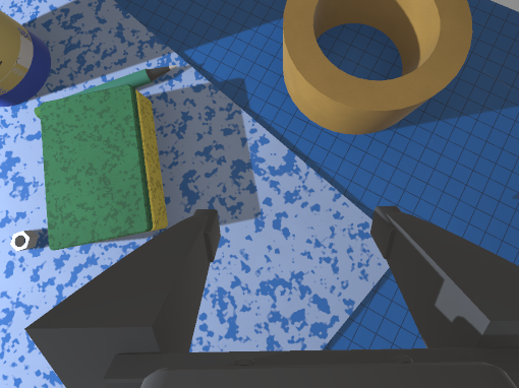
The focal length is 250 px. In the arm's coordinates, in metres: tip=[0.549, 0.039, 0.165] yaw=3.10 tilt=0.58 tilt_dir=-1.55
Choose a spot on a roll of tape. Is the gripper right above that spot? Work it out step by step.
Roll of tape: at (385, 4)
Going straight down, the gripper lands at: (291, 216)
Error right in the image ≈ 0.071 m
Error up in the image ≈ 0.151 m
Image right, in the arm's axes = (cos(yaw), sin(yaw)) = (cos(3.10), sin(3.10)) = (-0.999, 0.042)
Image up, in the arm's axes = (-sin(yaw), cos(yaw)) = (-0.042, -0.999)
Move = error right · image right + error up · image up = 0.071 · (-0.999, 0.042) + 0.151 · (-0.042, -0.999) = (-0.077, -0.148) m
Target = tip + move = (0.549, 0.039) + (-0.077, -0.148) = (0.472, -0.109) m
Length of the move = √((-0.077)² + (-0.148)²) = 0.167 m
Lined up (within 0.02 m)? 0.167 ≥ 0.02, so no
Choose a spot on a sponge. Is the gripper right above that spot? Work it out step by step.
Sponge: at (101, 168)
Going straight down, the gripper lands at: (291, 216)
Error right in the image ≈ -0.126 m
Error up in the image ≈ 0.034 m
Image right, in the arm's axes = (cos(yaw), sin(yaw)) = (cos(3.10), sin(3.10)) = (-0.999, 0.042)
Image up, in the arm's axes = (-sin(yaw), cos(yaw)) = (-0.042, -0.999)
Move = error right · image right + error up · image up = -0.126 · (-0.999, 0.042) + 0.034 · (-0.042, -0.999) = (0.124, -0.039) m
Target = tip + move = (0.549, 0.039) + (0.124, -0.039) = (0.673, 0.000) m
Length of the move = √(0.124² + (-0.039)²) = 0.130 m
Lined up (within 0.02 m)? 0.130 ≥ 0.02, so no
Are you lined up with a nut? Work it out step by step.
Nut: at (20, 243)
Going straight down, the gripper lands at: (291, 216)
Error right in the image ≈ -0.201 m
Error up in the image ≈ -0.017 m
Image right, in the arm's axes = (cos(yaw), sin(yaw)) = (cos(3.10), sin(3.10)) = (-0.999, 0.042)
Image up, in the arm's axes = (-sin(yaw), cos(yaw)) = (-0.042, -0.999)
Move = error right · image right + error up · image up = -0.201 · (-0.999, 0.042) + (-0.017) · (-0.042, -0.999) = (0.202, 0.009) m
Target = tip + move = (0.549, 0.039) + (0.202, 0.009) = (0.751, 0.048) m
Length of the move = √(0.202² + 0.009²) = 0.202 m
Lined up (within 0.02 m)? 0.202 ≥ 0.02, so no
